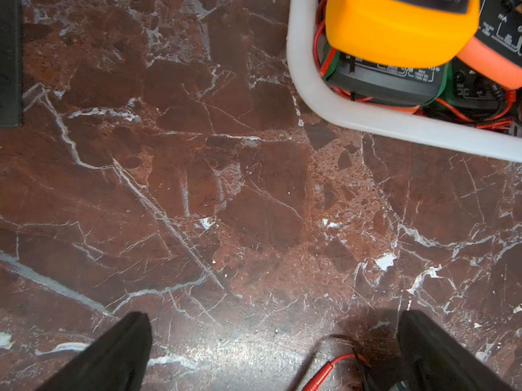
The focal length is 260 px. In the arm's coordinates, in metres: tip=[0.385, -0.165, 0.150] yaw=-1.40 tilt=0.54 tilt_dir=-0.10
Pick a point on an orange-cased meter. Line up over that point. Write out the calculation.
Orange-cased meter: pixel (397, 24)
Going straight down, the gripper lands at: (249, 246)
Offset right in the picture ≈ 0.053 m
Offset up in the picture ≈ 0.111 m
Picture right, in the arm's axes = (cos(yaw), sin(yaw)) = (cos(-1.40), sin(-1.40)) = (0.170, -0.985)
Picture up, in the arm's axes = (-sin(yaw), cos(yaw)) = (0.985, 0.170)
Move = offset right · picture right + offset up · picture up = 0.053 · (0.170, -0.985) + 0.111 · (0.985, 0.170) = (0.118, -0.033) m
New position = tip + move = (0.385, -0.165) + (0.118, -0.033) = (0.503, -0.198) m
Distance to move = √(0.118² + (-0.033)²) = 0.123 m
Lined up before moving (within 0.02 m)? 0.123 ≥ 0.02, so no
